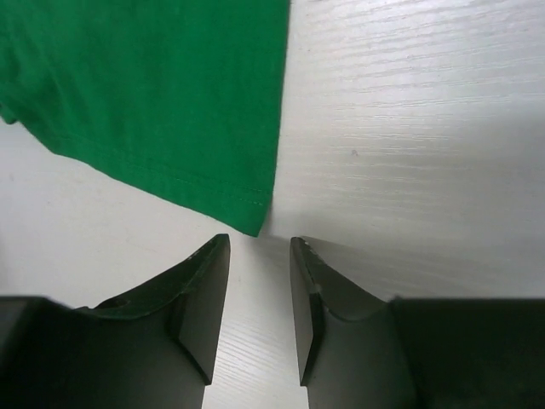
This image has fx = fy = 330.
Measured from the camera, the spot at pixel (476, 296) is 12 cm away.
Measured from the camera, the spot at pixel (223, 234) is 15 cm away.
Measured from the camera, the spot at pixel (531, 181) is 10 cm away.
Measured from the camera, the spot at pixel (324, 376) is 6 cm away.
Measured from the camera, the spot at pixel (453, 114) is 11 cm away.
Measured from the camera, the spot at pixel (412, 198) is 12 cm away.
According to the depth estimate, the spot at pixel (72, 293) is 30 cm from the camera.
